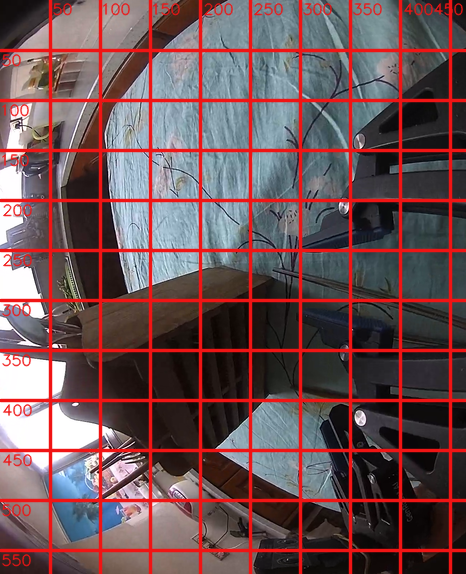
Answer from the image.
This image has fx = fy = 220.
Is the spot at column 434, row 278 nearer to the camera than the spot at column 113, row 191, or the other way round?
Closer: the spot at column 434, row 278
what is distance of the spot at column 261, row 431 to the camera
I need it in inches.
That's 9.5 inches.
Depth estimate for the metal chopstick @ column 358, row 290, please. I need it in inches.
Approximately 4.7 inches.
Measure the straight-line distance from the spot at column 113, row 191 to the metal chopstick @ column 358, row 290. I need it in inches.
I get 14.9 inches.
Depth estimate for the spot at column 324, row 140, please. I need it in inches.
3.9 inches or so.
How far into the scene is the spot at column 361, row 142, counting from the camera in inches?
Approximately 2.5 inches.
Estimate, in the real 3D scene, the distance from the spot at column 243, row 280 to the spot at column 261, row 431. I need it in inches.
Just about 8.5 inches.
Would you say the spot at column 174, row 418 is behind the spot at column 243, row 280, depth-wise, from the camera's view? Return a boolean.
false
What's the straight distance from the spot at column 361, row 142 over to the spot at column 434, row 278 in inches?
About 3.1 inches.
